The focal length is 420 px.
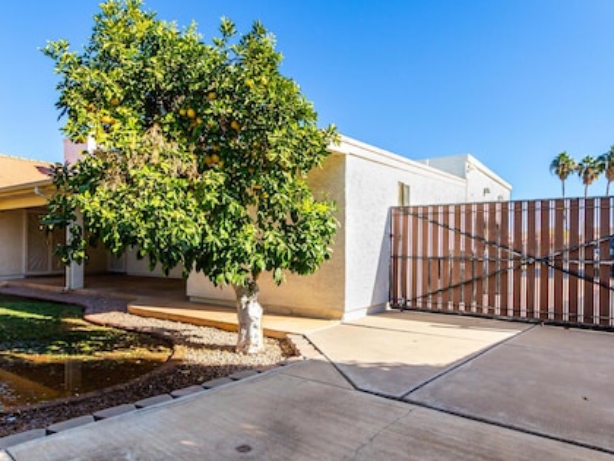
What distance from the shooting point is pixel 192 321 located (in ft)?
28.0

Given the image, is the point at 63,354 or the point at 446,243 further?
the point at 446,243

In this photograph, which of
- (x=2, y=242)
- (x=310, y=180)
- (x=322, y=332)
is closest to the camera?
(x=322, y=332)

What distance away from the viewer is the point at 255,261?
5473 millimetres

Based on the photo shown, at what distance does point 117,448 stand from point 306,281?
6091 millimetres

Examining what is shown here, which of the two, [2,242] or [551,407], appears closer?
[551,407]

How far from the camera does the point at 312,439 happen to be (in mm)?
3330

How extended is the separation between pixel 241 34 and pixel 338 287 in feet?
16.3

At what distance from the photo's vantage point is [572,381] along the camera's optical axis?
505 centimetres

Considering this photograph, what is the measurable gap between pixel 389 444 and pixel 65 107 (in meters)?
4.99

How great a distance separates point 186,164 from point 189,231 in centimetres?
103

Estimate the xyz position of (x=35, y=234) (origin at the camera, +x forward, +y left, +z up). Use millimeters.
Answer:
(16716, 11459, -179)

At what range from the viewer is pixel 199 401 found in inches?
160

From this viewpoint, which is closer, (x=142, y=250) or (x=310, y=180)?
(x=142, y=250)

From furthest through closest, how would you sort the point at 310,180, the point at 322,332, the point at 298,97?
the point at 310,180 > the point at 322,332 > the point at 298,97

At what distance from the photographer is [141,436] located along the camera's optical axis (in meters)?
3.27

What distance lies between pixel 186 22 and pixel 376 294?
661 cm

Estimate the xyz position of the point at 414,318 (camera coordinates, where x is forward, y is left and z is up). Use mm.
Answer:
(8947, -2190, -1828)

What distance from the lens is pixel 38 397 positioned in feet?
14.9

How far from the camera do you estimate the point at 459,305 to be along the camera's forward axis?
31.4 feet

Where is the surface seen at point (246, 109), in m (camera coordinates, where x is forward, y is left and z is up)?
(5.43, 0.80, 1.57)

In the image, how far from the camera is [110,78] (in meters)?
4.91

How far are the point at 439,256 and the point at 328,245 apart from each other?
3855mm
